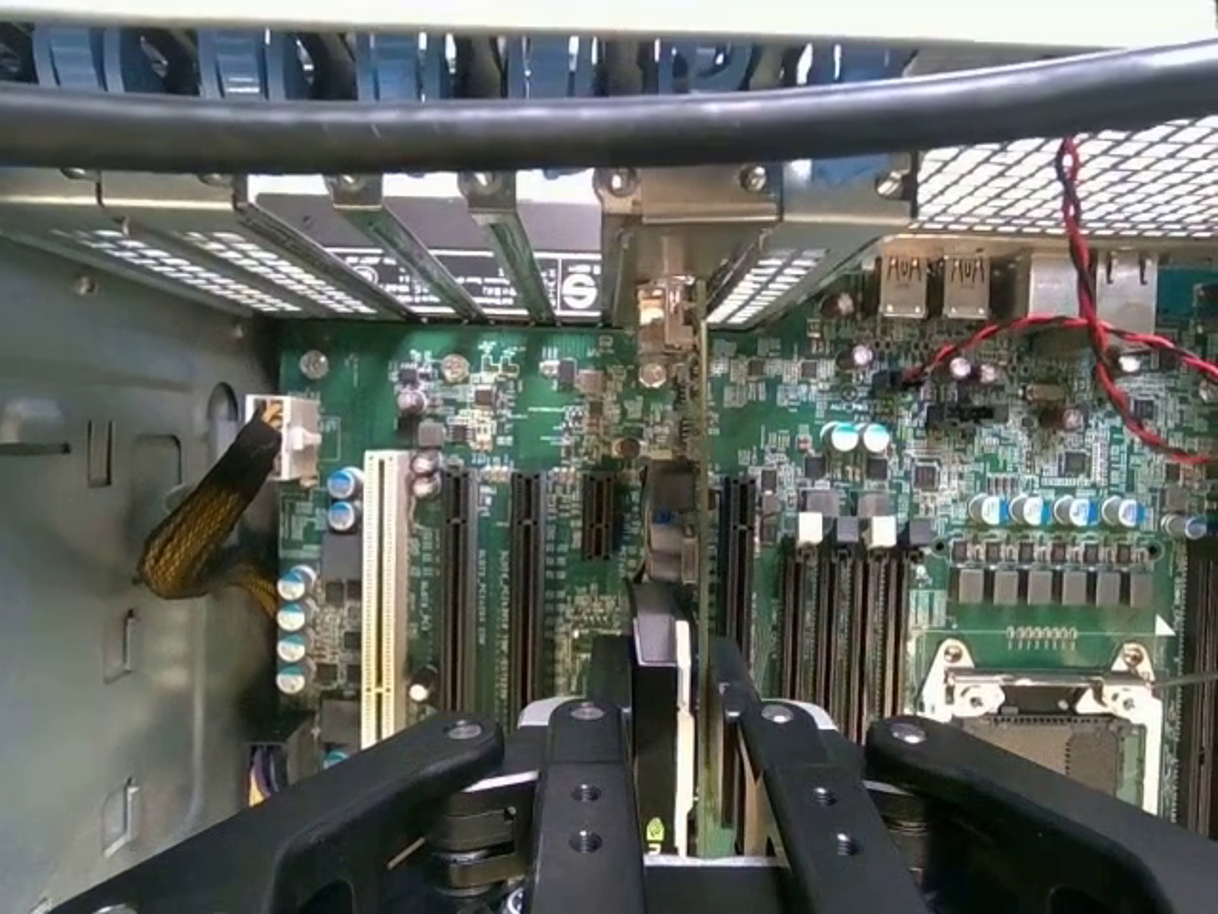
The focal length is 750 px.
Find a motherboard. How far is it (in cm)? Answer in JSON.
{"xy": [958, 547], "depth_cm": 22.4}
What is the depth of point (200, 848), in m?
0.08
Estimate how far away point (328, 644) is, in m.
0.22
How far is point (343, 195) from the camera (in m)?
0.11
